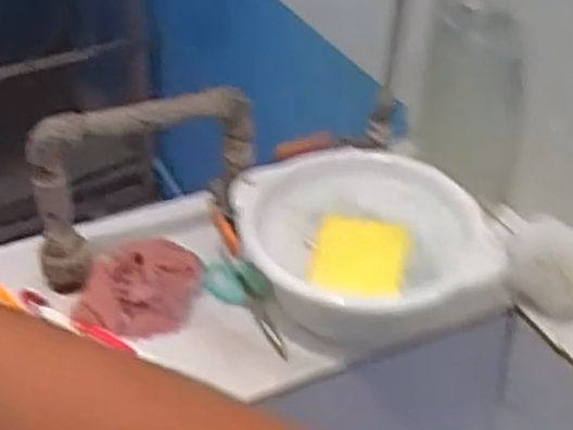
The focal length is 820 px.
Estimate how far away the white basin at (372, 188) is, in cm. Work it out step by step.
Opposite edges: (240, 247), (505, 249)
Physical size ≈ 23.1 cm
Apparent size = √((505 − 240)² + (249 − 247)²) = 265 px
Distance = focal length × physical size ÷ apparent size = 820 × 23.1 ÷ 265 = 71.5 cm
